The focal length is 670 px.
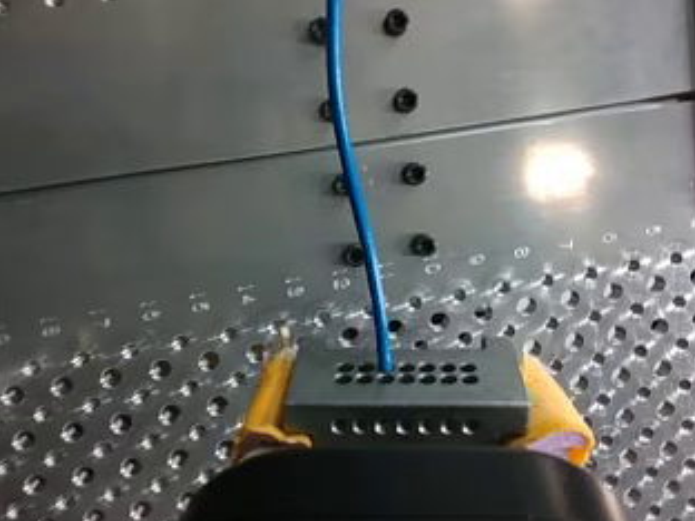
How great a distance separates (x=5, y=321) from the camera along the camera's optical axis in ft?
0.926

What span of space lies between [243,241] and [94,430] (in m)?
0.102

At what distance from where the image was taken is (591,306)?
0.966 ft

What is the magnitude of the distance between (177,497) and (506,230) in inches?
7.26

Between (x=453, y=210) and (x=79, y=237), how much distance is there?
153 mm

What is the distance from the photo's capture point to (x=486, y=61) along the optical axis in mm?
279

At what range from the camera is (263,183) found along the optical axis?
281mm

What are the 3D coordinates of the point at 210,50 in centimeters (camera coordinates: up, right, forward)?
(8.3, -5.4, 27.3)

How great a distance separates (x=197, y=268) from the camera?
0.931 ft

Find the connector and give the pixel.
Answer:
[406, 390]

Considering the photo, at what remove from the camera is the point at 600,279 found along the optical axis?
29.3 centimetres

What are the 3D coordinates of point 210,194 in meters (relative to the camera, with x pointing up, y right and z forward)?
(0.027, -0.056, 0.280)

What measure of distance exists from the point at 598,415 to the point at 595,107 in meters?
0.138

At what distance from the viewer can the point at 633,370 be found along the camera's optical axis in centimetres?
29.9

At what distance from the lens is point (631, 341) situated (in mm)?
298
